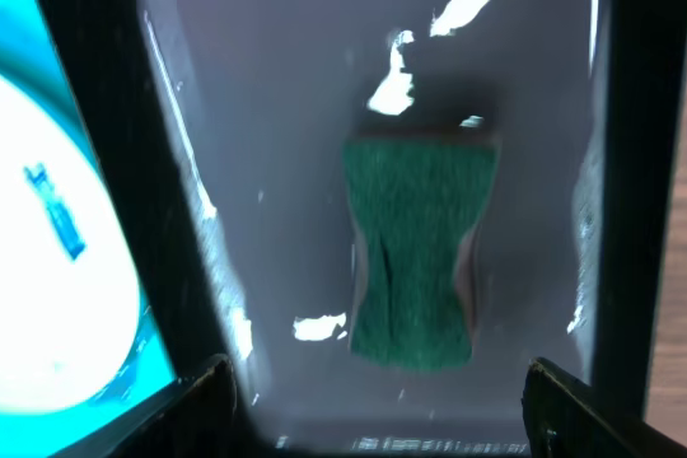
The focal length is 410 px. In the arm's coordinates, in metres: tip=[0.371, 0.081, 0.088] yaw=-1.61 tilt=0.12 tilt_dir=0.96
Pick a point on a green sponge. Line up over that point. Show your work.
Green sponge: at (419, 178)
Where the gripper would land: (394, 262)
Gap right in the image ≈ 0.008 m
Gap up in the image ≈ 0.032 m
Image right, in the arm's axes = (cos(yaw), sin(yaw)) = (cos(-1.61), sin(-1.61)) = (-0.039, -0.999)
Image up, in the arm's axes = (-sin(yaw), cos(yaw)) = (0.999, -0.039)
Move = gap right × image right + gap up × image up = 0.008 × (-0.039, -0.999) + 0.032 × (0.999, -0.039) = (0.032, -0.009) m
Target = tip + move = (0.371, 0.081) + (0.032, -0.009) = (0.403, 0.072) m
Length of the move = √(0.032² + (-0.009)²) = 0.033 m
Already lined up (within 0.02 m)? 0.033 ≥ 0.02, so no
